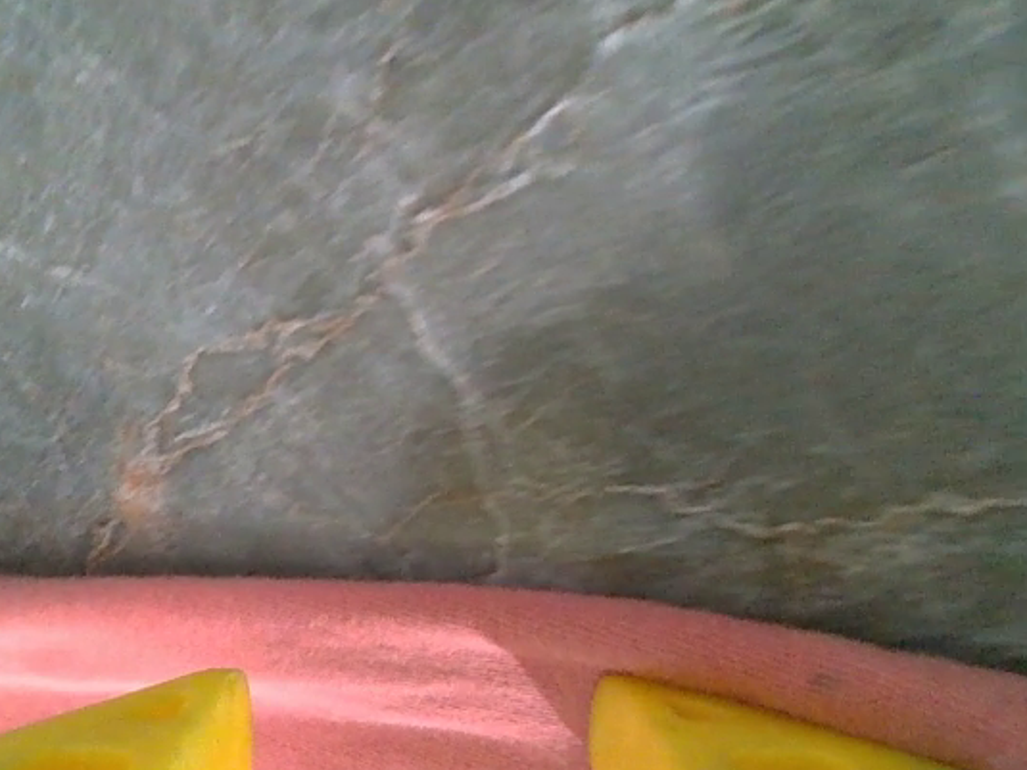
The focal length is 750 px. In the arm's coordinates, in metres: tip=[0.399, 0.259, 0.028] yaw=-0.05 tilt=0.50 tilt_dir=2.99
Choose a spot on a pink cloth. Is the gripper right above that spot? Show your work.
Pink cloth: pixel (423, 709)
Going straight down, the gripper lands at: (452, 677)
Gap right in the image ≈ -0.005 m
Gap up in the image ≈ -0.007 m
Image right, in the arm's axes = (cos(yaw), sin(yaw)) = (cos(-0.05), sin(-0.05)) = (0.999, -0.050)
Image up, in the arm's axes = (-sin(yaw), cos(yaw)) = (0.050, 0.999)
Move = gap right × image right + gap up × image up = -0.005 × (0.999, -0.050) + (-0.007) × (0.050, 0.999) = (-0.005, -0.007) m
Goal = tip + move = (0.399, 0.259) + (-0.005, -0.007) = (0.394, 0.252) m
Length of the move = √((-0.005)² + (-0.007)²) = 0.009 m
Lined up (within 0.02 m)? 0.009 < 0.02, so yes
